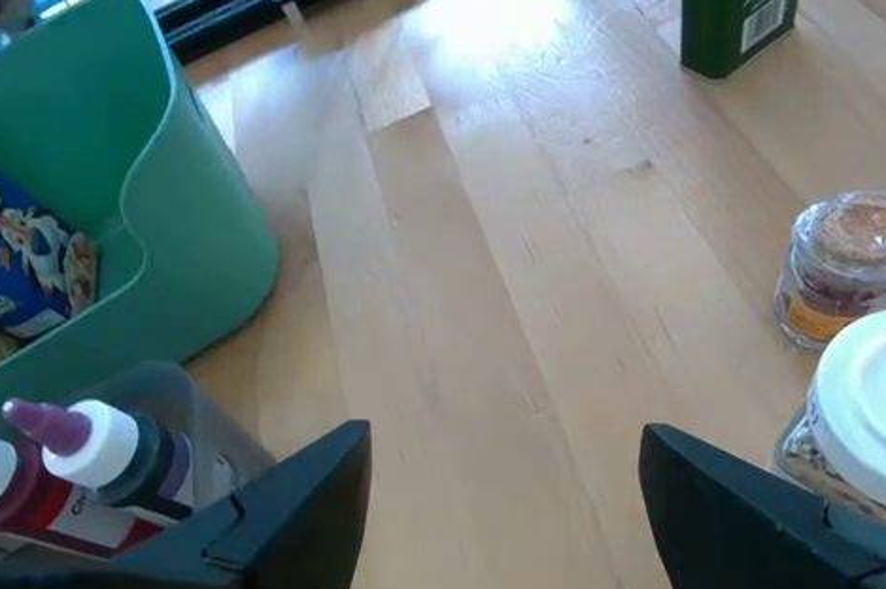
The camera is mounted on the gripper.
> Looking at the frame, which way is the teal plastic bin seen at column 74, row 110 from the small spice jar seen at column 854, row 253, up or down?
up
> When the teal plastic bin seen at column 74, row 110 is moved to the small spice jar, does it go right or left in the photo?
right
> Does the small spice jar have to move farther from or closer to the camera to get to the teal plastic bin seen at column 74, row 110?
farther
